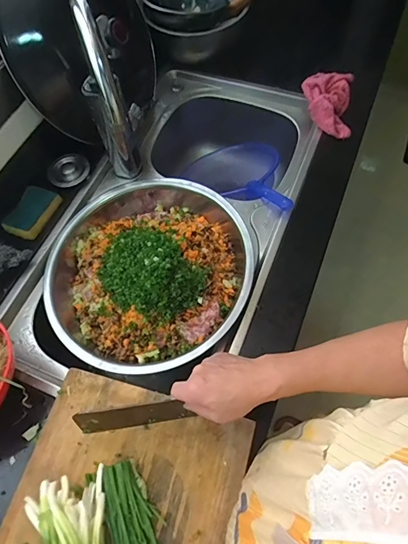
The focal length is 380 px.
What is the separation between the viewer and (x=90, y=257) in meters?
0.713

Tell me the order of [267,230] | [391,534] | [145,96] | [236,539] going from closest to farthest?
[391,534] < [236,539] < [267,230] < [145,96]

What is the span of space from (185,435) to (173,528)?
10.8cm

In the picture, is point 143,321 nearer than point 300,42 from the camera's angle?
Yes

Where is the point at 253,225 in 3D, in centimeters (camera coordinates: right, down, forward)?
(9.4, -8.7, 72.3)

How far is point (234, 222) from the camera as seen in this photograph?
28.03 inches

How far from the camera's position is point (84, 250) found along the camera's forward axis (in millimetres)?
740

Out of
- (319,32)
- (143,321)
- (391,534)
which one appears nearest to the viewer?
(391,534)

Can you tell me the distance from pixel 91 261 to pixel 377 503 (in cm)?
59.0

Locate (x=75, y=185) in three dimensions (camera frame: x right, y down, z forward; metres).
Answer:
(-0.260, -0.174, 0.772)

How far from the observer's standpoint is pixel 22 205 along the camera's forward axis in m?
0.744

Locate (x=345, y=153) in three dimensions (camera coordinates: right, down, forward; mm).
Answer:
(331, -277, 891)

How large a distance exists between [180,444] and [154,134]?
0.658 metres

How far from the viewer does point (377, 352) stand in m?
0.409

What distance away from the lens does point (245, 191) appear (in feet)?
2.593

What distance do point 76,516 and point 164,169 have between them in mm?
806

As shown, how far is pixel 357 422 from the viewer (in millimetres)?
309

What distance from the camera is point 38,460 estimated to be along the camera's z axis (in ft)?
1.728

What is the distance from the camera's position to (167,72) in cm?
91.4

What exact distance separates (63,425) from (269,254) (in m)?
0.424

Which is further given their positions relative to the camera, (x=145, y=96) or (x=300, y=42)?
(x=300, y=42)

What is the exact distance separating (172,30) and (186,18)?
1.98 inches

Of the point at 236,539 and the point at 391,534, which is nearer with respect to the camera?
the point at 391,534
